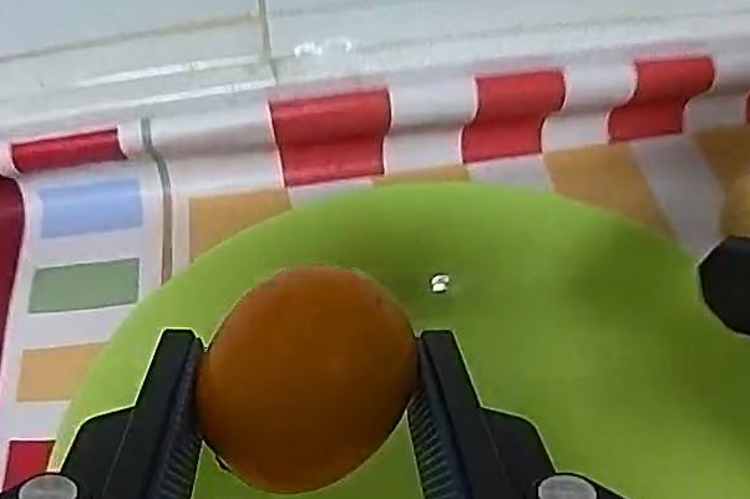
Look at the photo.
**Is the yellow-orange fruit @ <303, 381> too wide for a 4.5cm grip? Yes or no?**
No

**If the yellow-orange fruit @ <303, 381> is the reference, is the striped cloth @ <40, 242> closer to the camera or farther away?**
Farther

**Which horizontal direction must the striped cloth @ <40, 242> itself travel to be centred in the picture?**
Right

